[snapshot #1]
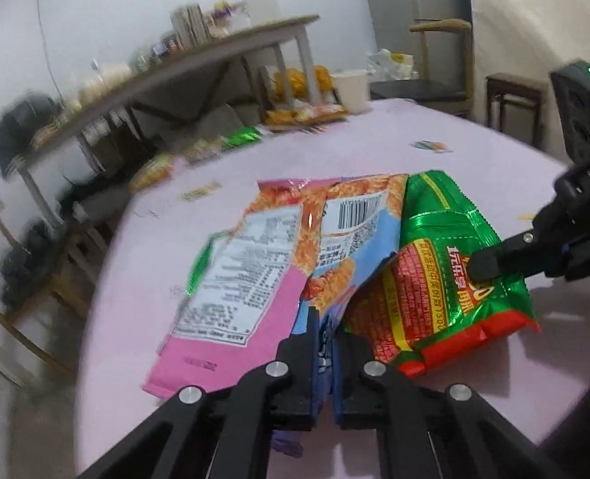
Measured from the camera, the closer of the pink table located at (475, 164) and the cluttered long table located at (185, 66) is the pink table.
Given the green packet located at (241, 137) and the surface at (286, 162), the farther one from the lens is the green packet located at (241, 137).
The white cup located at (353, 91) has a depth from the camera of 0.468 m.
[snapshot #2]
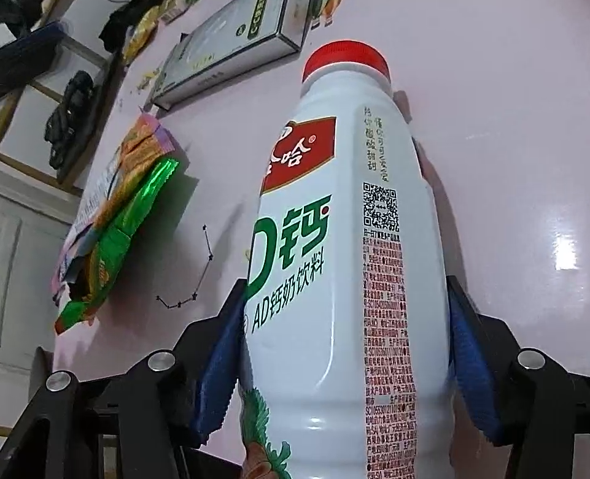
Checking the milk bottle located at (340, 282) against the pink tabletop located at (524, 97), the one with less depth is the milk bottle.
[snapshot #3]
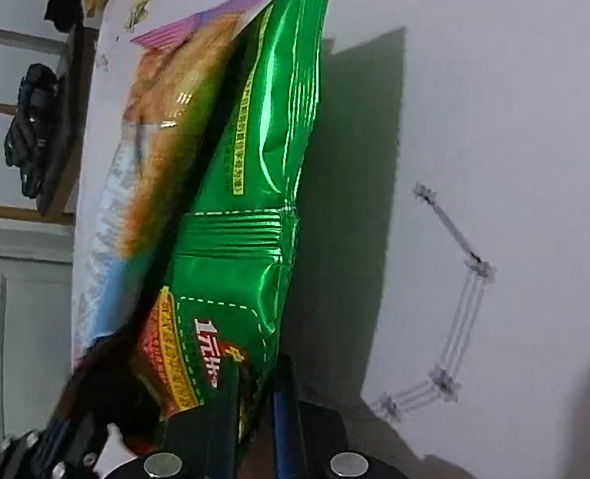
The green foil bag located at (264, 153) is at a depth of 0.116 m.
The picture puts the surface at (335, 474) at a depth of 0.070 m.
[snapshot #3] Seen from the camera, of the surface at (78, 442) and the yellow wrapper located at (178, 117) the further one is the surface at (78, 442).
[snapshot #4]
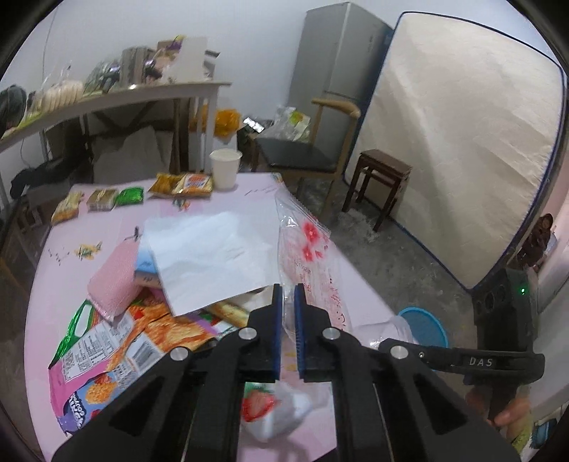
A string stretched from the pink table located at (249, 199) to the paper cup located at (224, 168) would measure 0.093 m.
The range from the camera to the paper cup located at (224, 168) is 0.469 m.
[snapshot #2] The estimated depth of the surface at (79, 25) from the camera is 1.190 m.
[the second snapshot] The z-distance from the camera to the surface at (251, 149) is 0.238 m.
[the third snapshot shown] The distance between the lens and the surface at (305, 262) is 0.150 m.
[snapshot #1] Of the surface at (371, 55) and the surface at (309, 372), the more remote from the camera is the surface at (371, 55).
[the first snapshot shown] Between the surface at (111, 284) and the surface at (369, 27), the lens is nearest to the surface at (111, 284).
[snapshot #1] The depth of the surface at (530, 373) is 0.091 m.
